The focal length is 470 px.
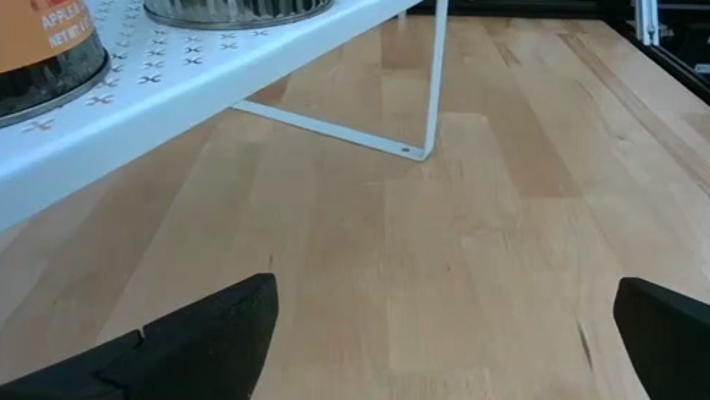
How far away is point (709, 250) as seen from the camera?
0.284m

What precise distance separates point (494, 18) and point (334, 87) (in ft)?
1.168

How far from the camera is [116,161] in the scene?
4.87 inches

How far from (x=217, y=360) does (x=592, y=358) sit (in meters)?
0.208

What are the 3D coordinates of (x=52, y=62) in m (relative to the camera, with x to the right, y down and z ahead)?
(-0.073, -0.033, 0.121)

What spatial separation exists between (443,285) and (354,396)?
0.085 m

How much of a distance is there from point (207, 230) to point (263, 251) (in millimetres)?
44

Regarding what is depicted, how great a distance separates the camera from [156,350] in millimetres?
70

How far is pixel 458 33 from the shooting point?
0.635 metres

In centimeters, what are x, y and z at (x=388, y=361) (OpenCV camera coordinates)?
(1.7, 8.0, 22.7)

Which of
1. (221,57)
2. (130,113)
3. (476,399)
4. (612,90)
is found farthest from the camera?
(612,90)

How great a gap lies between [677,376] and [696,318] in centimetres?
1.2

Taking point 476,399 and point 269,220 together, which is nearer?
point 476,399

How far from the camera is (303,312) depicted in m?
0.253

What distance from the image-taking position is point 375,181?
351mm

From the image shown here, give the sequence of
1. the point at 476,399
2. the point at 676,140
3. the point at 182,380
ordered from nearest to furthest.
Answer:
the point at 182,380 → the point at 476,399 → the point at 676,140

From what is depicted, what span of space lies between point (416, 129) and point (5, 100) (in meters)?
0.333

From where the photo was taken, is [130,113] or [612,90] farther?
[612,90]

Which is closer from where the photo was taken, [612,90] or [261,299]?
[261,299]

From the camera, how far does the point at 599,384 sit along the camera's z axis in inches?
8.31

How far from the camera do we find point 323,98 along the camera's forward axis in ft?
1.528

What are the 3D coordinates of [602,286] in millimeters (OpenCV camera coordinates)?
(147, 51, 261)

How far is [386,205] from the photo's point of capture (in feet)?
1.076
